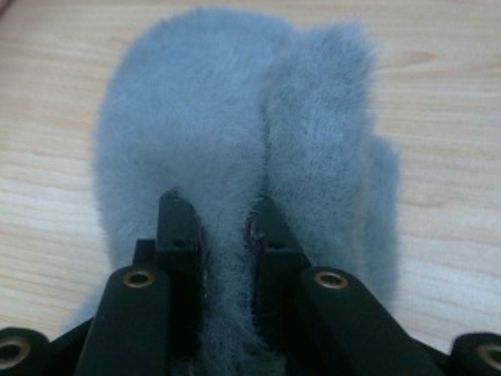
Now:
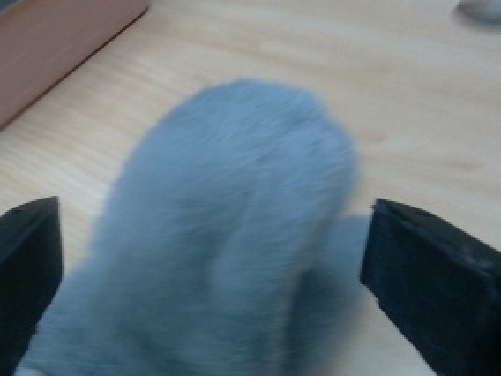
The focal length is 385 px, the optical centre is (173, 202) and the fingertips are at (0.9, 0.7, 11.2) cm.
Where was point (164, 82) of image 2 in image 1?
[78, 54]
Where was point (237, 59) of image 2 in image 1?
[152, 10]
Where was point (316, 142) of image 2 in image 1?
[326, 39]
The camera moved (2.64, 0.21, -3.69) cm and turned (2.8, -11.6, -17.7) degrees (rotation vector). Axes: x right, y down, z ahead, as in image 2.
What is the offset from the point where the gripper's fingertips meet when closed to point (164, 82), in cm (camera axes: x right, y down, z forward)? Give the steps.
In image 1: (78, 54)
Lens distortion: small
With the camera's turn undone = (78, 54) rotated by (-2.8, 11.6, 17.7) degrees = (202, 68)
Disparity in x = 202 − 164 = 38 px
Pixels from centre = 202 − 173 = 29 px
Depth = (focal length × move right − pixels from centre × move ahead) / disparity = (385 × 2.64 − 29 × (-3.69)) / 38 = (1016.4 − (-107.01)) / 38 = 1123.41 / 38 = 29.6 cm
Right of the camera = (x − centre x) × depth / focal length = (164 − 173) × 29.6 / 385 = -0.7 cm
Down from the camera = (y − centre y) × depth / focal length = (82 − 202) × 29.6 / 385 = -9.2 cm
From the fingertips = (right, down, depth) − fingertips = (-0.7, -9.2, 29.6) − (0.9, 0.7, 11.2) = (-1.6, -9.9, 18.4) cm
Between the fingers? no
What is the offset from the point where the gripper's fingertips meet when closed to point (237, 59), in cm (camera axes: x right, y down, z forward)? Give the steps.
In image 1: (152, 10)
Lens distortion: small
With the camera's turn undone = (152, 10) rotated by (-2.8, 11.6, 17.7) degrees = (286, 43)
Disparity in x = 286 − 237 = 49 px
Pixels from centre = 286 − 173 = 113 px
Depth = (focal length × move right − pixels from centre × move ahead) / disparity = (385 × 2.64 − 113 × (-3.69)) / 49 = (1016.4 − (-416.97)) / 49 = 1433.37 / 49 = 29.3 cm
Right of the camera = (x − centre x) × depth / focal length = (237 − 173) × 29.3 / 385 = 4.9 cm
Down from the camera = (y − centre y) × depth / focal length = (59 − 202) × 29.3 / 385 = -10.9 cm
From the fingertips = (right, down, depth) − fingertips = (4.9, -10.9, 29.3) − (0.9, 0.7, 11.2) = (4.0, -11.6, 18.1) cm
Between the fingers? no
